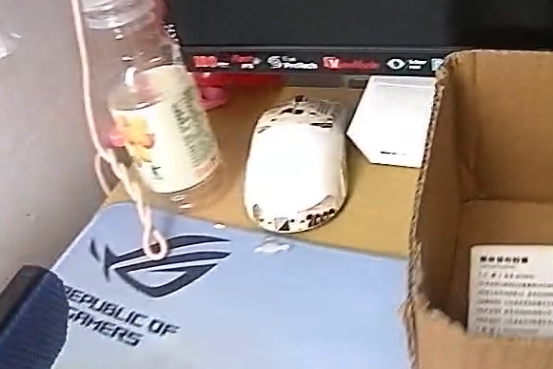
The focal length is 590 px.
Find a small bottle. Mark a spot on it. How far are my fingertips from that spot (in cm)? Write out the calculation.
Where the fingertips would meet: pixel (314, 256), depth ≈ 13.1 cm
Small bottle: pixel (141, 77), depth ≈ 33.4 cm
Forward = object depth - fingertip depth = 33.4 - 13.1 = 20.3 cm
Right of the fingertips ≈ -10.2 cm
Down from the fingertips ≈ -5.0 cm
Total distance = sqrt(forward^2 + right^2 + down^2) = sqrt(20.3^2 + (-10.2)^2 + (-5.0)^2) = 23.3 cm
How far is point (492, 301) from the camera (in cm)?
21.8
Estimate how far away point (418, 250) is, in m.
0.181
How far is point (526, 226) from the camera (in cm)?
30.9
